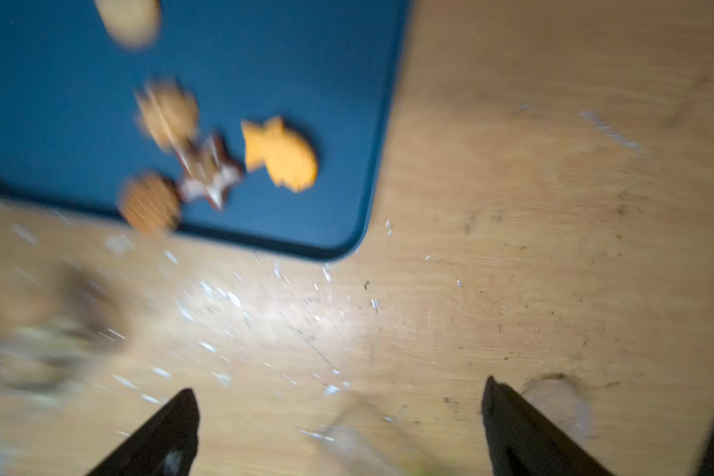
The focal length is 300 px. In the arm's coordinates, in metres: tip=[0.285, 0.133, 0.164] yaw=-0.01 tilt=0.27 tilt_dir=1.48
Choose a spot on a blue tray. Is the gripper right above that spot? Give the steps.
Blue tray: pixel (42, 104)
Where the gripper would land: (335, 260)
Error right in the image ≈ -0.220 m
Error up in the image ≈ 0.110 m
Image right, in the arm's axes = (cos(yaw), sin(yaw)) = (cos(-0.01), sin(-0.01)) = (1.000, -0.010)
Image up, in the arm's axes = (-sin(yaw), cos(yaw)) = (0.010, 1.000)
Move = error right * image right + error up * image up = -0.220 * (1.000, -0.010) + 0.110 * (0.010, 1.000) = (-0.219, 0.112) m
New position = tip + move = (0.285, 0.133) + (-0.219, 0.112) = (0.066, 0.245) m
Distance to move = sqrt((-0.219)^2 + 0.112^2) = 0.246 m
Lined up (within 0.02 m)? 0.246 >= 0.02, so no
